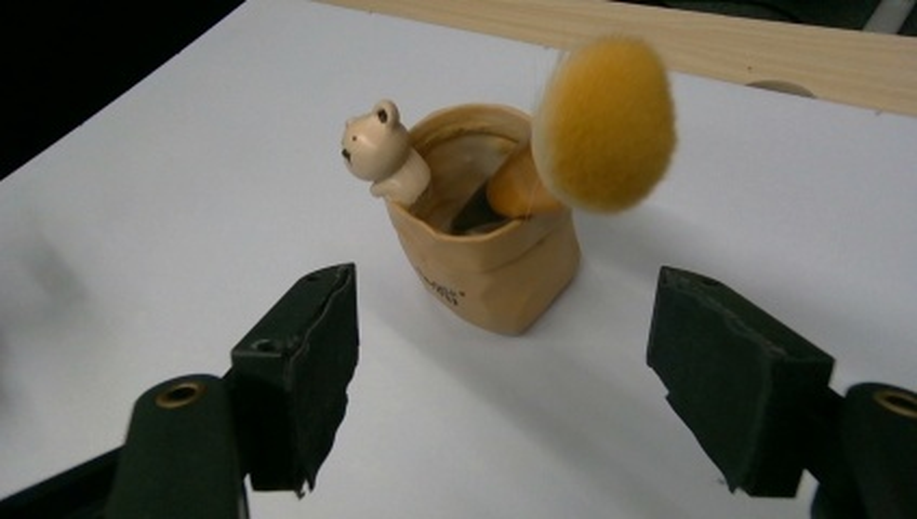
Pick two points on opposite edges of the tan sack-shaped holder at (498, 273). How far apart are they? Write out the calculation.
True size ≈ 10.3 cm
Opposite edges: (434, 112), (529, 326)
Size in pixels = √((529 - 434)² + (326 - 112)²) = 234 px
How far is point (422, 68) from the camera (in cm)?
36.7
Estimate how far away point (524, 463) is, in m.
0.19
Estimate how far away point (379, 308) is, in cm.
25.0
